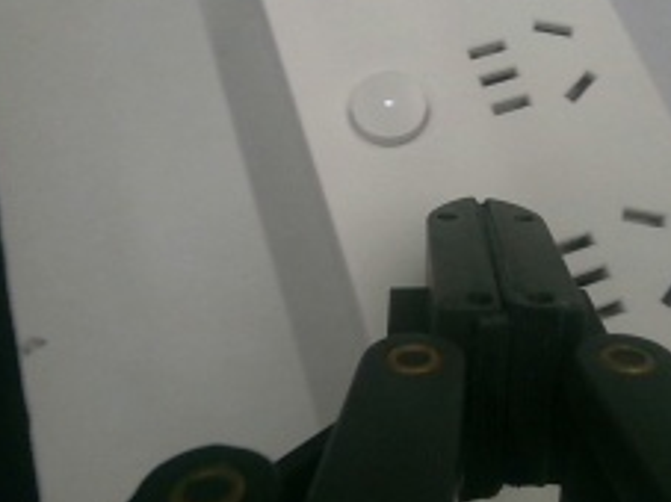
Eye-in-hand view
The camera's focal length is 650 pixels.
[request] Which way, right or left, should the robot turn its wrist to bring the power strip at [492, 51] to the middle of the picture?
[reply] right
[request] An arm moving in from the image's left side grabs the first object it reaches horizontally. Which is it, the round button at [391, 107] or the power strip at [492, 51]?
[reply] the round button
